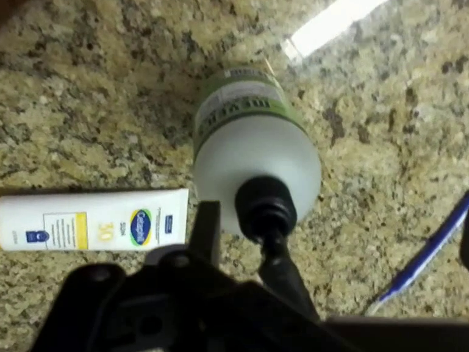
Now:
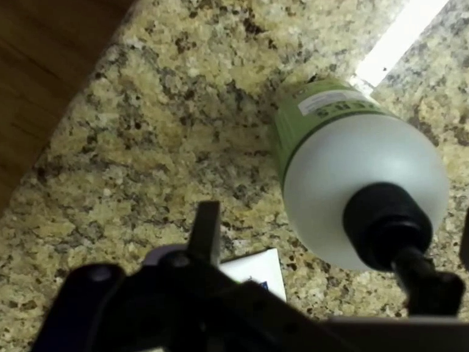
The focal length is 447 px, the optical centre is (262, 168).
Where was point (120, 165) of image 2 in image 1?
[63, 77]
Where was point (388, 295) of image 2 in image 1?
hidden
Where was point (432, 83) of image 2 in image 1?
[353, 85]
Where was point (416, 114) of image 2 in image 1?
[334, 107]
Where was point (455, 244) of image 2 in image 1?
[333, 219]
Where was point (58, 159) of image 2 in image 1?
[0, 55]
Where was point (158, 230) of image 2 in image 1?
[84, 147]
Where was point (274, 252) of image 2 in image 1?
[185, 192]
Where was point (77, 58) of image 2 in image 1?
out of view
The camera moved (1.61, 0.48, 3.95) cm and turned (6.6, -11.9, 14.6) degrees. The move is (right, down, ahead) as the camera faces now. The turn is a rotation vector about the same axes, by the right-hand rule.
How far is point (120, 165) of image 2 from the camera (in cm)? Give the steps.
Same point in image 1: (63, 77)
Lens distortion: small
Corrected for the turn = (63, 77) rotated by (-6.6, 11.9, -14.6) degrees = (158, 171)
Disparity in x = 158 − 120 = 38 px
Pixels from centre = 158 − 262 = -104 px
Depth = (focal length × move right − pixels from centre × move ahead) / disparity = (447 × 1.61 − (-104) × 3.95) / 38 = (719.67 − (-410.8)) / 38 = 1130.47 / 38 = 29.7 cm
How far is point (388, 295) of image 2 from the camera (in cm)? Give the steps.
Same point in image 1: hidden, so can't triangulate
Estimated depth ≈ 33.8 cm
